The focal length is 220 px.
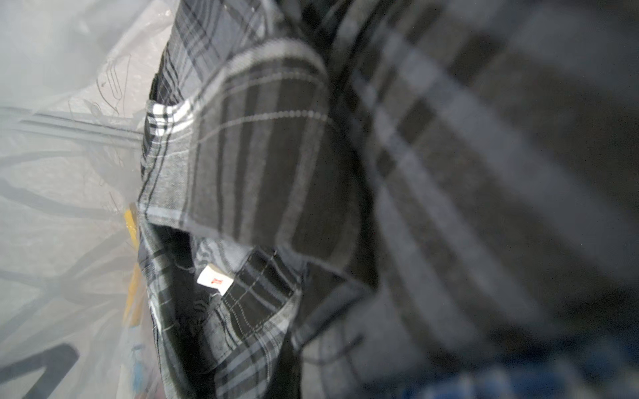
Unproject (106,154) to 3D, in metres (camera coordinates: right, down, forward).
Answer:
(-0.467, -0.097, 0.505)

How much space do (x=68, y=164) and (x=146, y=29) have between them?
36.9 centimetres

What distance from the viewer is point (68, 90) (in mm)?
380

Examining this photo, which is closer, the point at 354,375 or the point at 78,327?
the point at 354,375

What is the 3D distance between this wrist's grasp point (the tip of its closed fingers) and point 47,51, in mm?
483

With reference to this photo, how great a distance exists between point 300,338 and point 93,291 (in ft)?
2.029

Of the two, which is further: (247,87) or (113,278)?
(113,278)

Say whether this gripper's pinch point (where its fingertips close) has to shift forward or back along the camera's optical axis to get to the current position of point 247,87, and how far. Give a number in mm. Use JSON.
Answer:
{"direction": "back", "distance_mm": 35}

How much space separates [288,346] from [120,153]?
644mm

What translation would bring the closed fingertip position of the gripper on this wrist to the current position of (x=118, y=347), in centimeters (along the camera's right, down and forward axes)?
(-42.1, 24.7, 38.9)

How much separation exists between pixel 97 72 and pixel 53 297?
40.5 cm

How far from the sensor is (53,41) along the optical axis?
11.46 inches

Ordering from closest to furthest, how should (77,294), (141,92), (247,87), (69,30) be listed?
(247,87) < (69,30) < (141,92) < (77,294)

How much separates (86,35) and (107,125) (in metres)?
0.256

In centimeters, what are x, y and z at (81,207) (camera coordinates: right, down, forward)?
(-48.8, 1.3, 47.0)

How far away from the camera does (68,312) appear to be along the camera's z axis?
44.1cm

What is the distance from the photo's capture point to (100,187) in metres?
0.493

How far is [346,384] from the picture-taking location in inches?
2.38

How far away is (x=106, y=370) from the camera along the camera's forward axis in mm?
467

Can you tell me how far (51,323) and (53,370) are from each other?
15.39 inches

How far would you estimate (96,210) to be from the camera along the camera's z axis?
48.5 cm

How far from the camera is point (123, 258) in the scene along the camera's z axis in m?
0.507

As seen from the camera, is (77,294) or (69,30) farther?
(77,294)

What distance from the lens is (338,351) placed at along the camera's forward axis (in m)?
0.065

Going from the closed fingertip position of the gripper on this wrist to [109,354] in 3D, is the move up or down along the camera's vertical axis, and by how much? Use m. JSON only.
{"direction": "down", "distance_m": 0.254}

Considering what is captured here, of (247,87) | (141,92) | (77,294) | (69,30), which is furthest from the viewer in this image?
(77,294)

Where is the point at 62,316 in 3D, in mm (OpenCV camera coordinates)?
(-488, 211, 435)
